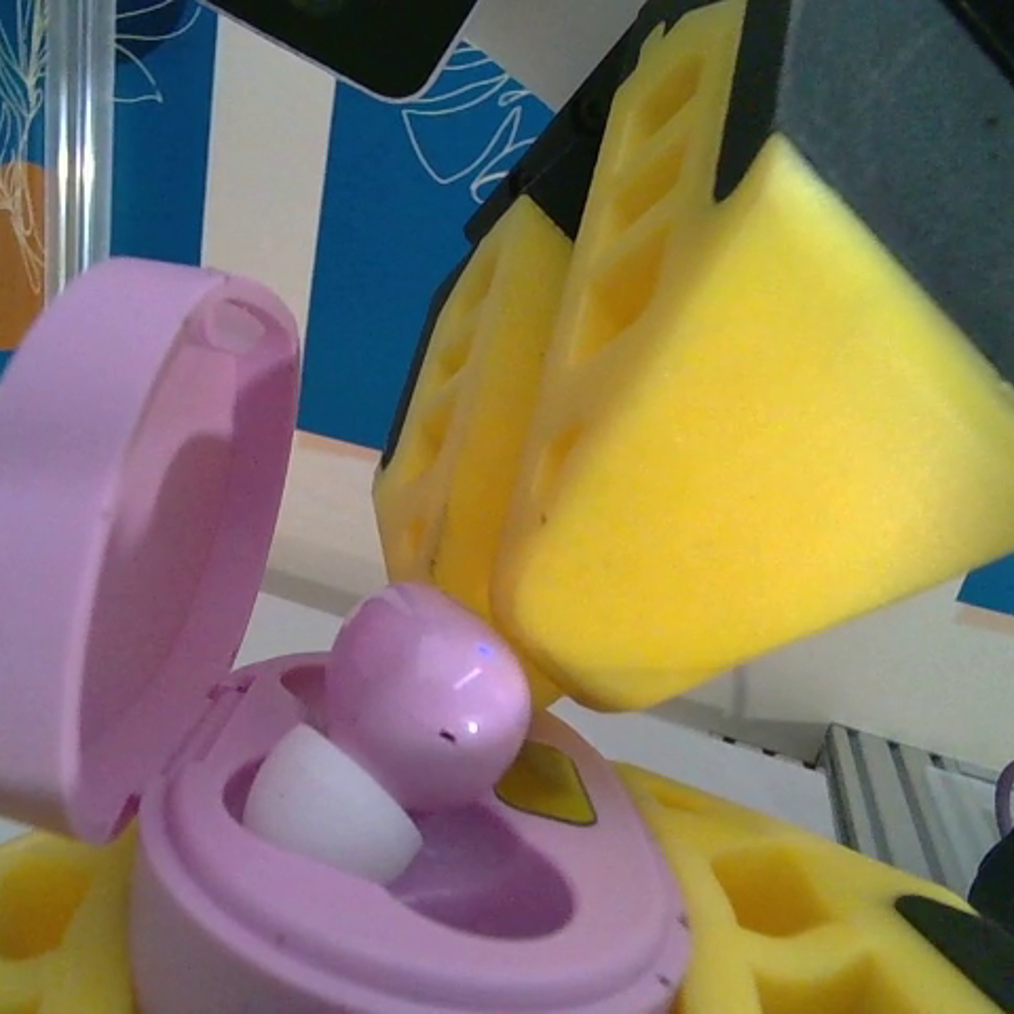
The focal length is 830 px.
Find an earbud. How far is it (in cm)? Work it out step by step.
Position in the image: (425, 712)
Endpoints: (329, 863), (472, 616)
Size in pixels = √((472 − 329)² + (863 − 616)²) = 285 px
True size ≈ 2.2 cm
Distance = focal length × true size ÷ size in pixels = 830 × 2.2 ÷ 285 = 6.4 cm
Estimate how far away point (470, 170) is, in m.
0.64
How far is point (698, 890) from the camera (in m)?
0.07
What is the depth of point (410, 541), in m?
0.09
